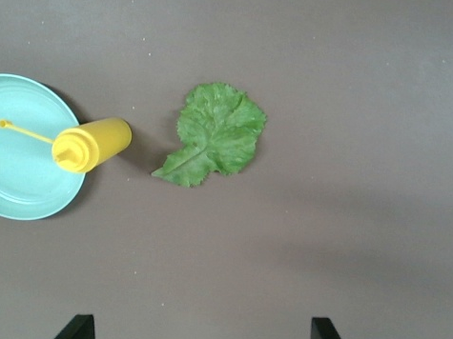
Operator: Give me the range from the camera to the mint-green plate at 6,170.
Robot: Close to 20.5 inches.
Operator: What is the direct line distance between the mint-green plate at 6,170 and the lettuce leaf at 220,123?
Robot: Somewhere around 12.3 inches.
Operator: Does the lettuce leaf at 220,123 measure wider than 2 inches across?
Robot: yes
